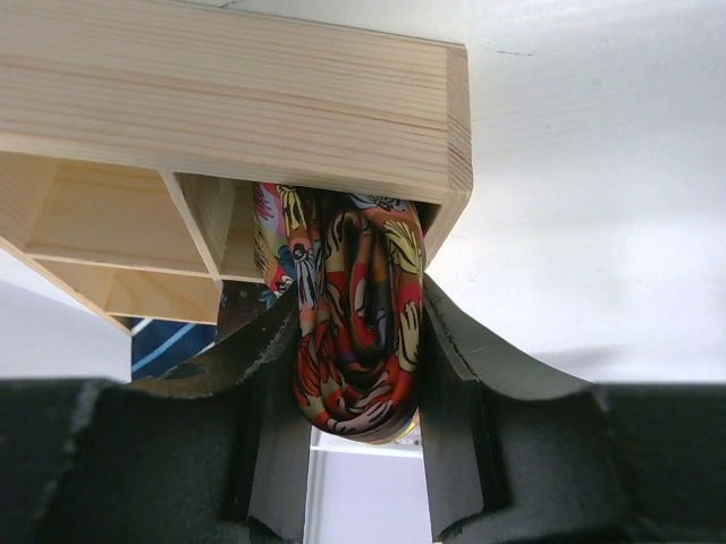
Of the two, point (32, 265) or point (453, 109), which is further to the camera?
point (32, 265)

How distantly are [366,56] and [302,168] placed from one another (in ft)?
0.162

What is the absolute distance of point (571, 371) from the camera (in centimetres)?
37.2

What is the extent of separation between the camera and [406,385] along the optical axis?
107 millimetres

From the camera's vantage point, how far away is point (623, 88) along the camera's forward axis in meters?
0.156

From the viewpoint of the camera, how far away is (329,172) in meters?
0.110

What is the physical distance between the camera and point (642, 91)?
156mm

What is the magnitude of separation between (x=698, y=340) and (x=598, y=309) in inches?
3.63

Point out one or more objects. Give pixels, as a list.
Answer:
- floral tie (357, 340)

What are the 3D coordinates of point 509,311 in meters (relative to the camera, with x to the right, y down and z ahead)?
(0.099, 0.014, 0.298)

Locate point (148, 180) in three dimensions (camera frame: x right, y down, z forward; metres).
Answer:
(-0.099, -0.050, 0.191)

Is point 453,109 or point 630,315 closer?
point 453,109

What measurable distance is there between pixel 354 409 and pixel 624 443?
0.253ft

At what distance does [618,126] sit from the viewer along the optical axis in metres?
0.169

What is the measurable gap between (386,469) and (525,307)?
2.394 ft

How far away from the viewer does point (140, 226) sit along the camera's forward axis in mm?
184

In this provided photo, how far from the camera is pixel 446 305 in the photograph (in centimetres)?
11.3

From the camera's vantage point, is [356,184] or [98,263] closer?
[356,184]
